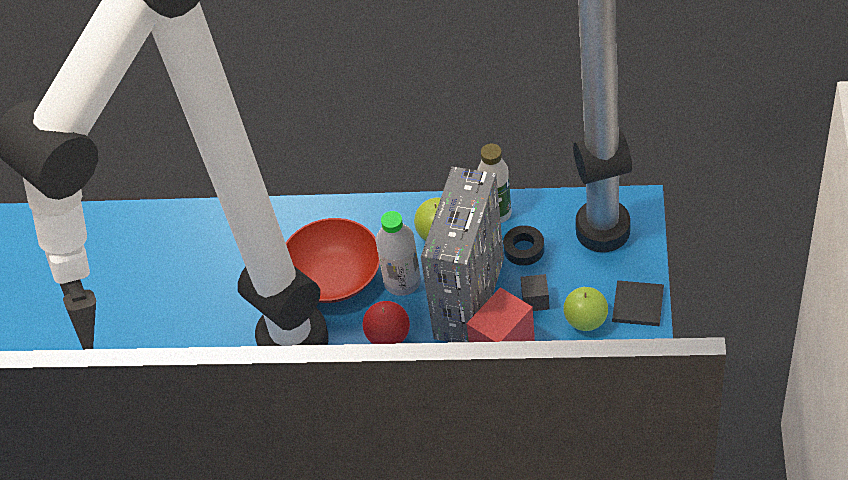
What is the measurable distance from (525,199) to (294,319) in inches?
17.52

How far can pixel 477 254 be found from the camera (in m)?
2.19

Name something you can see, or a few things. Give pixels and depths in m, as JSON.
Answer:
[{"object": "cube", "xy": [535, 291], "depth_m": 2.300}, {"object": "box", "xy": [462, 252], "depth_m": 2.148}]

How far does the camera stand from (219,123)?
188.2 centimetres

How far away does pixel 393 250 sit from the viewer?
2279 mm

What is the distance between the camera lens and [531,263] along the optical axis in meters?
2.37

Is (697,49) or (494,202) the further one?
(697,49)

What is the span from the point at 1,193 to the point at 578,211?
64.94 inches

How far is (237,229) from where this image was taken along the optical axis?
2.06 meters

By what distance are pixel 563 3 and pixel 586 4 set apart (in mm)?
1743

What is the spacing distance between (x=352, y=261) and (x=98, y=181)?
1303 millimetres

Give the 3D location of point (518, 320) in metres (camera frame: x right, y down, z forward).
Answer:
(0.131, 0.112, 2.214)

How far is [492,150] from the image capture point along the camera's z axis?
2328mm

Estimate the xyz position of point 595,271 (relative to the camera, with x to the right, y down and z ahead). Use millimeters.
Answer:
(253, 47, 2357)

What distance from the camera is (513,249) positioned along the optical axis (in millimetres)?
2372

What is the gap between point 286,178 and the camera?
3.50m

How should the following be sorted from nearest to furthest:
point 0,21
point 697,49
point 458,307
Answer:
point 458,307 < point 697,49 < point 0,21

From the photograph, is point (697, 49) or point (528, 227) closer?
point (528, 227)
